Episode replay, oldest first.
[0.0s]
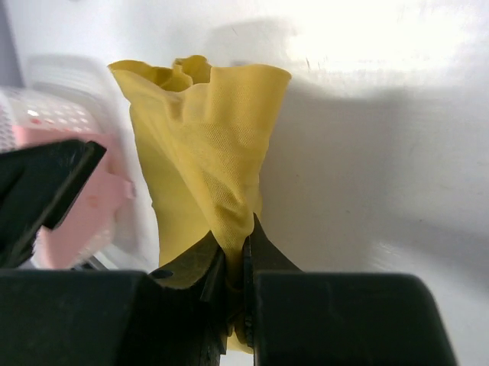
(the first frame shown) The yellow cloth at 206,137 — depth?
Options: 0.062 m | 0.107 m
0.107 m
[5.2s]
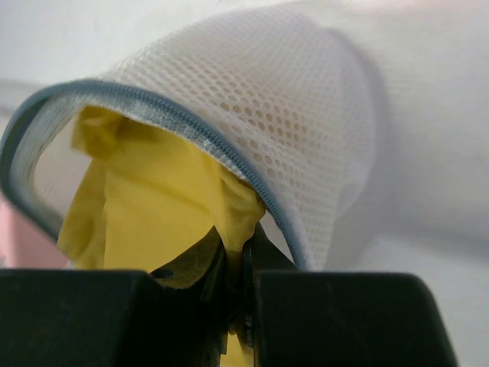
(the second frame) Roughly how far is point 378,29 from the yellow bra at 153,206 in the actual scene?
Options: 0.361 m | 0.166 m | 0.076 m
0.166 m
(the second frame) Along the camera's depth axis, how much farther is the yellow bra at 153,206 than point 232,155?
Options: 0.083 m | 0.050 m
0.083 m
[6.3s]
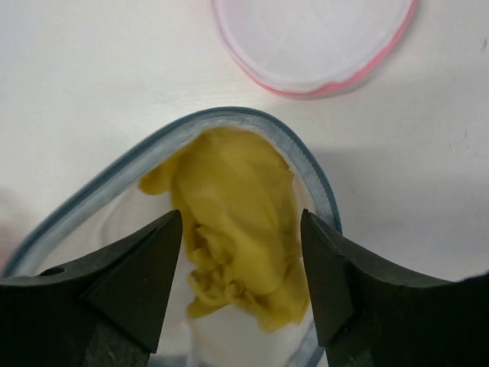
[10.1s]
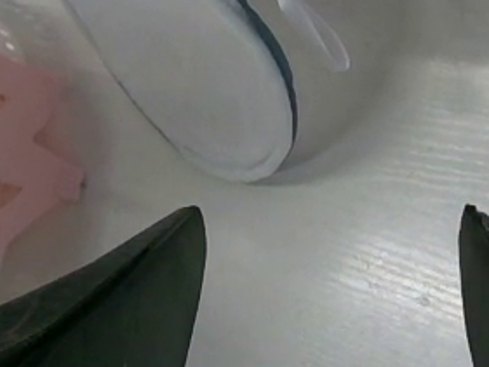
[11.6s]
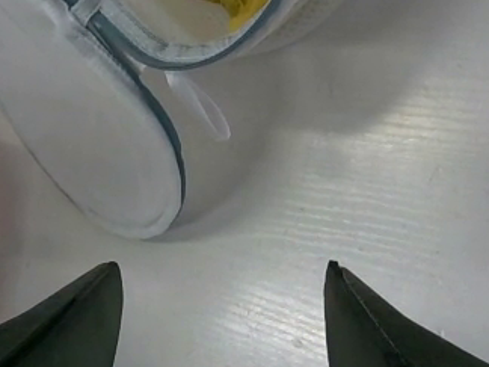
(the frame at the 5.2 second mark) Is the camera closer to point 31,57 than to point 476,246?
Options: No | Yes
No
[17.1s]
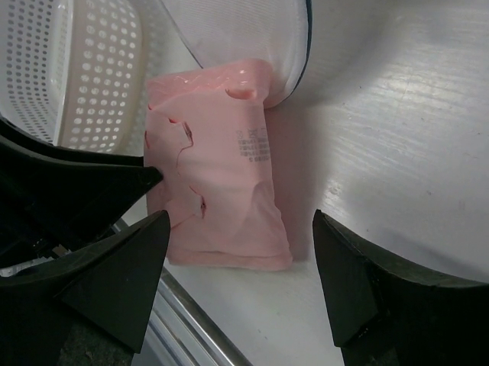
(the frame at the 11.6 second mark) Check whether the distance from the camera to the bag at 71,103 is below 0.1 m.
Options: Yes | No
No
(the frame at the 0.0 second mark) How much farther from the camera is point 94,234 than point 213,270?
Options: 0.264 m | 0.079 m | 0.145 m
0.264 m
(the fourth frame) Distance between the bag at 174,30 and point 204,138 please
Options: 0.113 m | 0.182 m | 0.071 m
0.071 m
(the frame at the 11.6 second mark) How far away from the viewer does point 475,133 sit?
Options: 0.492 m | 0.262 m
0.262 m
